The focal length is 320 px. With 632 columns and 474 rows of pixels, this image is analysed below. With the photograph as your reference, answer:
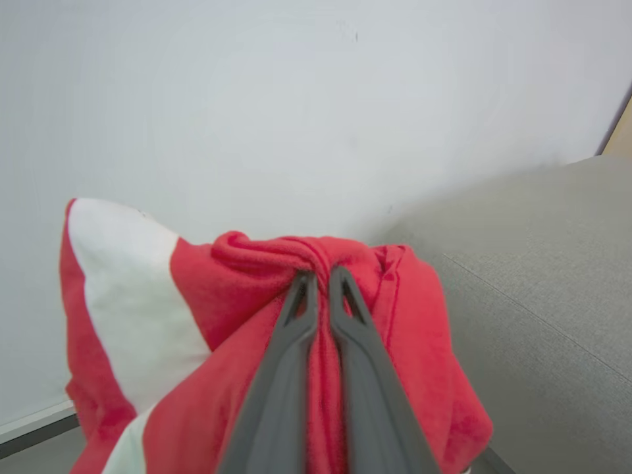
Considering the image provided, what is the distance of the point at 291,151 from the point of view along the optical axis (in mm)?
533

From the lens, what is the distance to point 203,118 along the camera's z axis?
0.430m

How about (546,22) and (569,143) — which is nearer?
(546,22)

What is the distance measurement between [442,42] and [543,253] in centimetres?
42.1

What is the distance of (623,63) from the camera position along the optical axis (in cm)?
99.9

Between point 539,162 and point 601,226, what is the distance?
669 millimetres

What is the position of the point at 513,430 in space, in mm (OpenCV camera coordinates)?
(280, 275, 431)

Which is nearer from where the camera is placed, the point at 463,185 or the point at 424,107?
the point at 424,107

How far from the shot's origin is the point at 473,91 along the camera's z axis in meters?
0.716

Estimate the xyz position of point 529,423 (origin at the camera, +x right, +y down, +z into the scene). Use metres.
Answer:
(0.288, 0.251, 0.409)

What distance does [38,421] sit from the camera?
484mm

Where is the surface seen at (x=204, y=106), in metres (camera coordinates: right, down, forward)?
(-0.146, -0.172, 0.425)

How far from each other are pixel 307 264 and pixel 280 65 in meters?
0.436

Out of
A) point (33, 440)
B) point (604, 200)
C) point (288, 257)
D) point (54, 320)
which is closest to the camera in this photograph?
point (288, 257)

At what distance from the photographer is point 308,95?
50.1cm

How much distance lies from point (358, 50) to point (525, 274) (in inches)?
16.70

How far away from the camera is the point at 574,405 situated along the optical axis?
36.6cm

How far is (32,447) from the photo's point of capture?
0.499 metres

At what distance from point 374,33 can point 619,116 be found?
127.6cm

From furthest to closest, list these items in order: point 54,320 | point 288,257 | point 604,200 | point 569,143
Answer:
point 569,143 > point 604,200 > point 54,320 > point 288,257

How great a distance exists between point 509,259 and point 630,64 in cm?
111.8

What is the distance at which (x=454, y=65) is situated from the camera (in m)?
0.648

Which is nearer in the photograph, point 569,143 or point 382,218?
point 382,218
